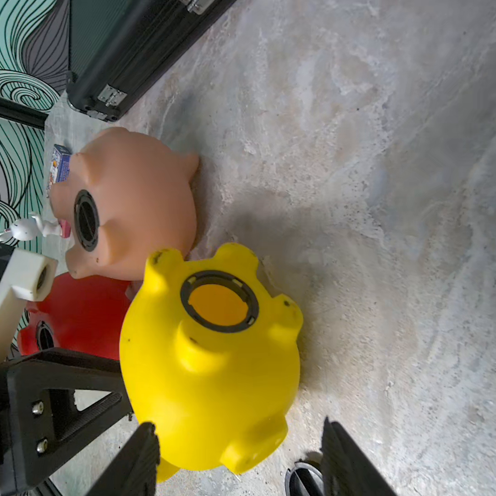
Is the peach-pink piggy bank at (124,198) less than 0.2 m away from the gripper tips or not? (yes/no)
yes
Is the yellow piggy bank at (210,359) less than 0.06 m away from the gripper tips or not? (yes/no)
yes
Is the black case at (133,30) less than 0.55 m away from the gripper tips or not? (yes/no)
yes
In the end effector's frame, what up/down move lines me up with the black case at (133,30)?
0.140 m up
